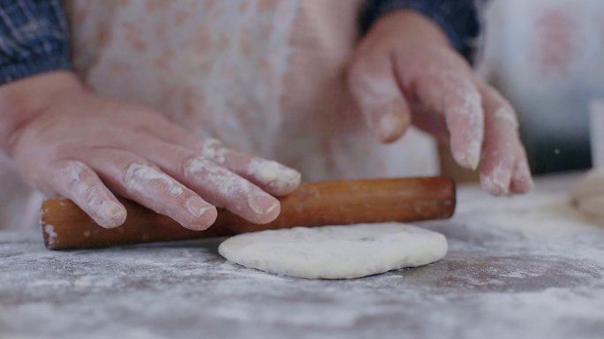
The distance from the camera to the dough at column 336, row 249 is 33 cm.
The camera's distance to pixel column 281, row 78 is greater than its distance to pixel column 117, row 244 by 13 cm.
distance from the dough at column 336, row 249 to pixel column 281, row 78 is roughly 20 cm
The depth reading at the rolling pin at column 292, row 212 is 38 cm.
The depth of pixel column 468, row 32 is 55 cm.
